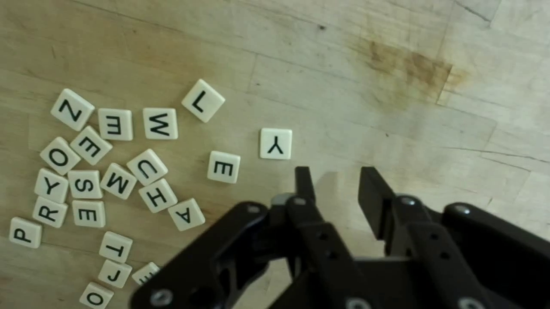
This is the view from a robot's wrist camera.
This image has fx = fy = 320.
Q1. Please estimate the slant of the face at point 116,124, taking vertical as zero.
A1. approx. 89°

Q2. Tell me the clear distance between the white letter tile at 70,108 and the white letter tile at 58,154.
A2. approx. 11 mm

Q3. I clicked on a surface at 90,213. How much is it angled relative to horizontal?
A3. approx. 0°

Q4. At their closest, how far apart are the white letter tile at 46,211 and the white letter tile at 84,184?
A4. approx. 9 mm

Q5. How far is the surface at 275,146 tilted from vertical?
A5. approx. 85°

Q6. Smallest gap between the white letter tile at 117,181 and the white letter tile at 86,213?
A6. approx. 10 mm

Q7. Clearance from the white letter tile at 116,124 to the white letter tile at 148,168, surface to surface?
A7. approx. 10 mm

